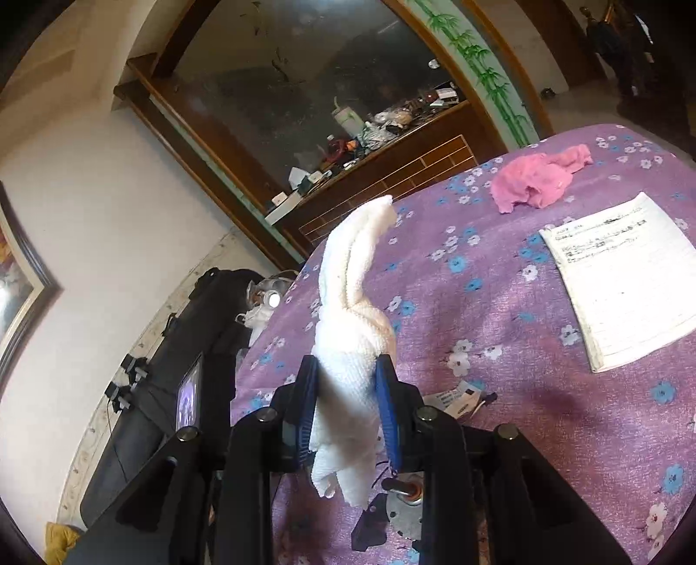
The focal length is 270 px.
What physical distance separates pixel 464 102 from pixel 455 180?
0.594 m

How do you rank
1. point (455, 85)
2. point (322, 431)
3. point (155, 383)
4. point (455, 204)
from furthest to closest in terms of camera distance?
point (155, 383)
point (455, 85)
point (455, 204)
point (322, 431)

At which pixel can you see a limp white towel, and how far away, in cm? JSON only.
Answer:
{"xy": [353, 330], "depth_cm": 11.8}

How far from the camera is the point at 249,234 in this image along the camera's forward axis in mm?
1620

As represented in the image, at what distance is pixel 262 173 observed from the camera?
4.711ft

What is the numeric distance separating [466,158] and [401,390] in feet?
3.580

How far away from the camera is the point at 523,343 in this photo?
19.2 cm

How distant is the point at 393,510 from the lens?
119 mm

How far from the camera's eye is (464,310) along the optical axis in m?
0.269

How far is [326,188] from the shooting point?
3.891 feet

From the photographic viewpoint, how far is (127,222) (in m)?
1.183

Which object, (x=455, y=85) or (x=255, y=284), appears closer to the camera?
(x=455, y=85)

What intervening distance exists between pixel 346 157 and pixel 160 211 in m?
1.241

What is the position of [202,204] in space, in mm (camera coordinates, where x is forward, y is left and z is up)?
(1619, 1027, 617)

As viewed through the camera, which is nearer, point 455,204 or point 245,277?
point 455,204

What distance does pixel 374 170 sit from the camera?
3.432 ft

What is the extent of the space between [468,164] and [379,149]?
0.367 meters

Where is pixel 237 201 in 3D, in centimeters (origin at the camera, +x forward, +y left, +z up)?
(156.6, 71.6, 58.4)
